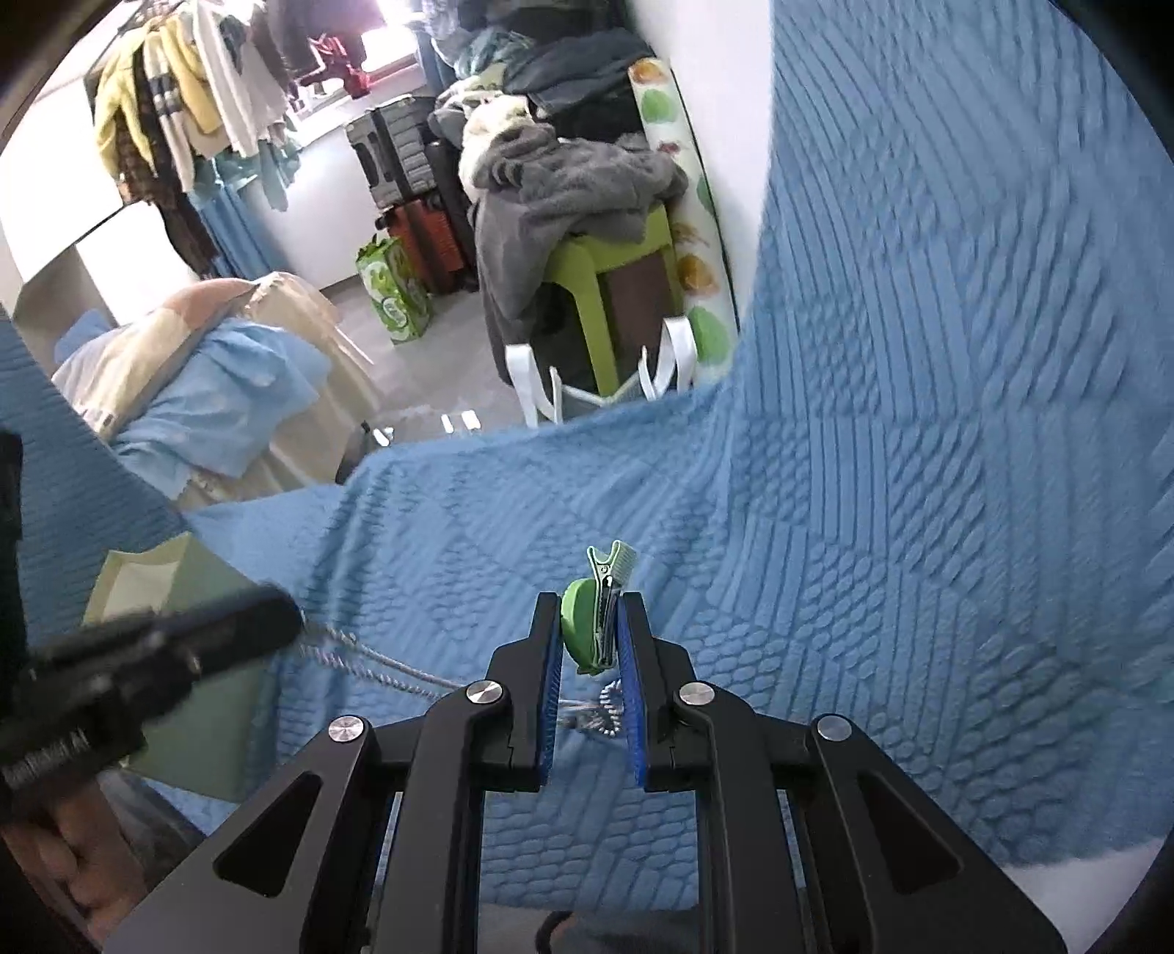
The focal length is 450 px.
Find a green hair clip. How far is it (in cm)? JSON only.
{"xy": [596, 624], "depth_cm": 11.4}
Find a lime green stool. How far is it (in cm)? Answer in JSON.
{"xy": [593, 321], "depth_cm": 67.4}
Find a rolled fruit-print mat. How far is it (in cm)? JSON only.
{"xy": [695, 245], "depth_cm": 67.6}
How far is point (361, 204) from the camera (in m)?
1.749
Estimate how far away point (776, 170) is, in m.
0.191
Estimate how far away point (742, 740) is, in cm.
6.2
